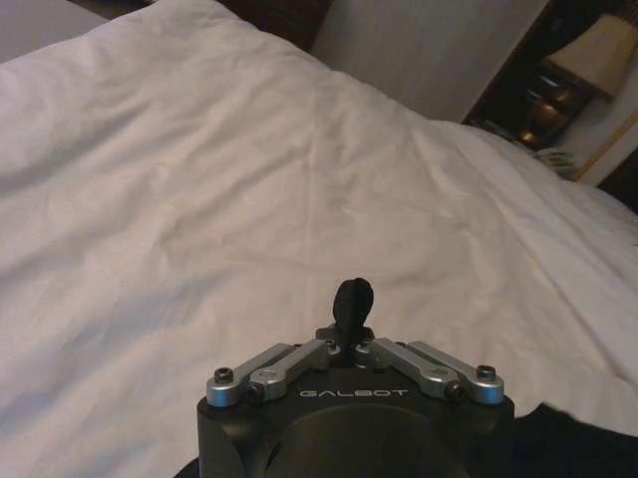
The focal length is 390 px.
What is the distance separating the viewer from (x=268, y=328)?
1.333 feet

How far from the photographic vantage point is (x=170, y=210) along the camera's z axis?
476 millimetres

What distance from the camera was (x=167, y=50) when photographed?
84.6 cm

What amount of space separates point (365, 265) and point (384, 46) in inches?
121.79

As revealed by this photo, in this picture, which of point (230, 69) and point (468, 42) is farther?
point (468, 42)

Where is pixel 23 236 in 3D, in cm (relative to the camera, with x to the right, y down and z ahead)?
(-27.2, -0.6, 35.5)

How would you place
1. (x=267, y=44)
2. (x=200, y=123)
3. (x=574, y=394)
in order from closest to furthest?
(x=574, y=394), (x=200, y=123), (x=267, y=44)

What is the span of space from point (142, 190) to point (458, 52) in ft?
11.148

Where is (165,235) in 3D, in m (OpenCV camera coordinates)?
(-0.171, -0.009, 0.430)

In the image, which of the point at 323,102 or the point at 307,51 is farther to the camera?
the point at 307,51

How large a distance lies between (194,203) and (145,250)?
121 mm

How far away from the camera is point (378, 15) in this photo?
3030mm

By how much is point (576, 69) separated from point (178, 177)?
90.25 inches

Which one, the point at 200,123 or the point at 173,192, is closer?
the point at 173,192

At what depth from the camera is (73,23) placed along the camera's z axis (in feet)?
3.792

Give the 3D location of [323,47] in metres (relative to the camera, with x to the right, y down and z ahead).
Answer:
(0.008, -1.573, 3.148)

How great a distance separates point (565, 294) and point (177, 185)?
0.817 meters

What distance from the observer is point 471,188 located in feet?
3.425

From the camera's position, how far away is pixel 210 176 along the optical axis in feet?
1.851

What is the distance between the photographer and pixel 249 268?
45.9cm

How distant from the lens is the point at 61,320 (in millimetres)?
315

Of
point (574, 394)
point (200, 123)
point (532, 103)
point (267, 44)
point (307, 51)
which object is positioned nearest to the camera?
point (574, 394)

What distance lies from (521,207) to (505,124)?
99.27 inches
